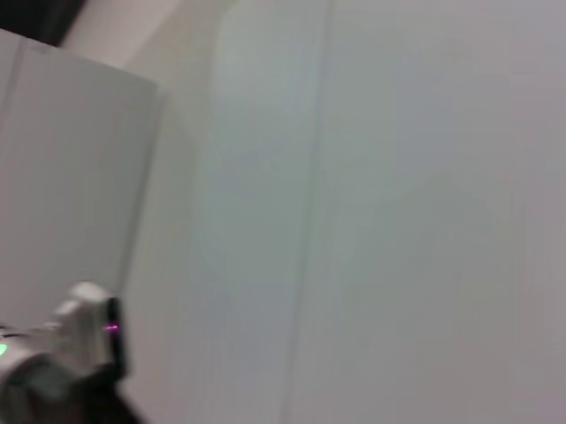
Between the spot at [501, 279] and the spot at [27, 87], the more distant from the lens is the spot at [27, 87].
In camera coordinates, the spot at [424, 76] has a depth of 24.3 in.
Of the spot at [10, 243] and the spot at [277, 344], the shallower in depth is the spot at [277, 344].
The range from the camera to the spot at [400, 223] is 23.4 in.
Going straight from the spot at [400, 223] to the spot at [277, 344] covers 9.8 in.
The spot at [370, 100] is at a depth of 27.2 in.
